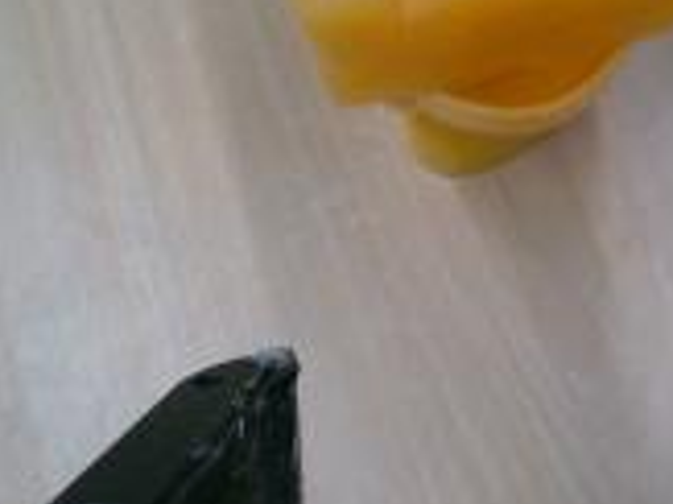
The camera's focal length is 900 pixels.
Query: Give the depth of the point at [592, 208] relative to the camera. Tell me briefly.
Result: Depth: 219 millimeters.
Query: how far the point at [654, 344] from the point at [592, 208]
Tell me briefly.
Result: Just about 38 millimeters.
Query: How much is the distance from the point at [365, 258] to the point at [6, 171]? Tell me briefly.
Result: About 96 millimeters apart.
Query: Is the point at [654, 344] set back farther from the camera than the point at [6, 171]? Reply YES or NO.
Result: NO.
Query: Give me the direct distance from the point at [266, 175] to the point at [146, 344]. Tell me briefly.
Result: About 51 millimeters apart.
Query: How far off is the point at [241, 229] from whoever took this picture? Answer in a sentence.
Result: That's 235 millimeters.
